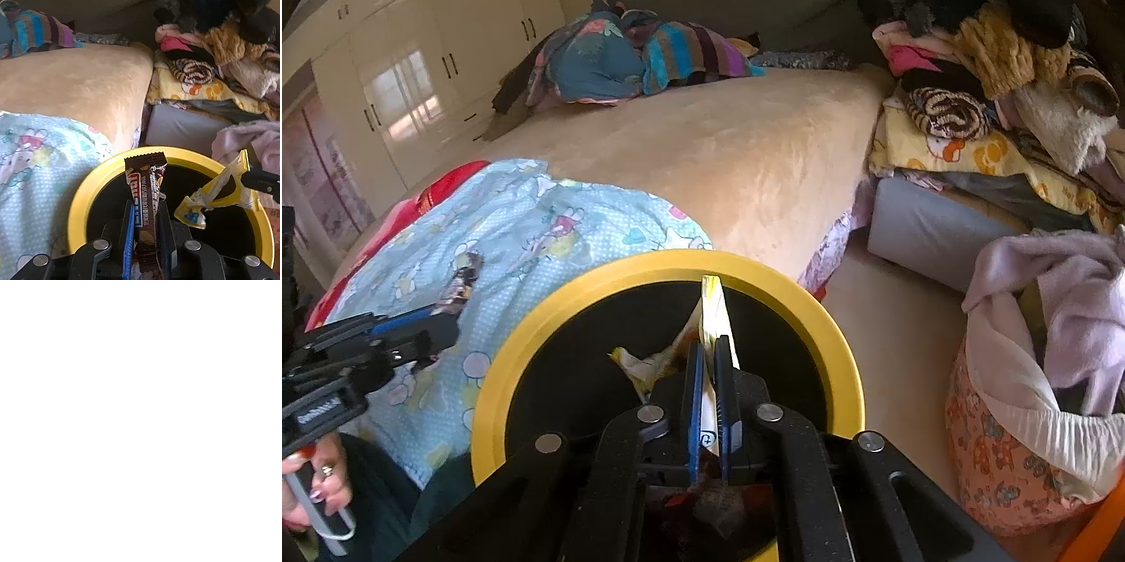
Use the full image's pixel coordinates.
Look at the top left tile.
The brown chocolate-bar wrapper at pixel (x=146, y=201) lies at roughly 0.114 metres from the camera.
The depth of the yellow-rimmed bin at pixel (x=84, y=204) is 0.212 metres.
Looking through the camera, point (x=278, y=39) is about 0.688 metres away.
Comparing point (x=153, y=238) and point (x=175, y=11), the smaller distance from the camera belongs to point (x=153, y=238).
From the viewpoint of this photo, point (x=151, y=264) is 0.092 metres away.
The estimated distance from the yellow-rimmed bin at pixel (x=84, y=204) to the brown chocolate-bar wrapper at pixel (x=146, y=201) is 0.125 metres.
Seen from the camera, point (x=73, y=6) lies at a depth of 1.188 metres.
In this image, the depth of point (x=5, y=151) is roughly 0.264 metres.
